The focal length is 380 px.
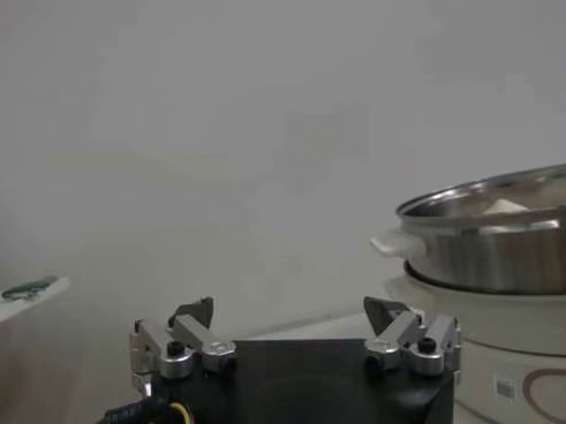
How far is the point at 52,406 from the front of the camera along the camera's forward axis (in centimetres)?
78.1

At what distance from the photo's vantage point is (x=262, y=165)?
72.7 cm

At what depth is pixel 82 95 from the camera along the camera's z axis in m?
0.711

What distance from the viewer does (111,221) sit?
0.737 m

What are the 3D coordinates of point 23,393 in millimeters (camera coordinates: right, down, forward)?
(-554, 387, 777)

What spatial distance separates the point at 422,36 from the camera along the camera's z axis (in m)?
0.703

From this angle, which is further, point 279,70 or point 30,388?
point 30,388

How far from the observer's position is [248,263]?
0.749 meters

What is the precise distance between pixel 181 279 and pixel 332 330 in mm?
310

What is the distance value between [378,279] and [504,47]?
49.1 cm

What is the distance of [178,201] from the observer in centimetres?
73.4

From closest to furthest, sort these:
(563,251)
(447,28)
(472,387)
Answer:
(563,251)
(472,387)
(447,28)

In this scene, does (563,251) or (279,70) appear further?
(279,70)

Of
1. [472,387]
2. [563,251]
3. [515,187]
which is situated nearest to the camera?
[563,251]

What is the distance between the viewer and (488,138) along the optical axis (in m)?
0.732

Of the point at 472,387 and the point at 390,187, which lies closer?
the point at 472,387

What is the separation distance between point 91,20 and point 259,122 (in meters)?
0.370

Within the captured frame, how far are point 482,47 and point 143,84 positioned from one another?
0.635 metres

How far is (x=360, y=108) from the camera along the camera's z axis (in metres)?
0.718

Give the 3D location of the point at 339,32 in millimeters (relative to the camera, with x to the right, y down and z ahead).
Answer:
(103, -328, 700)

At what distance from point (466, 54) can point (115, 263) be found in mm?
782

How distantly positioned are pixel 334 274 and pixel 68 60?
2.161 ft

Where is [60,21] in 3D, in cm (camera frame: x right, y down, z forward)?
(-42.0, -35.9, 69.6)
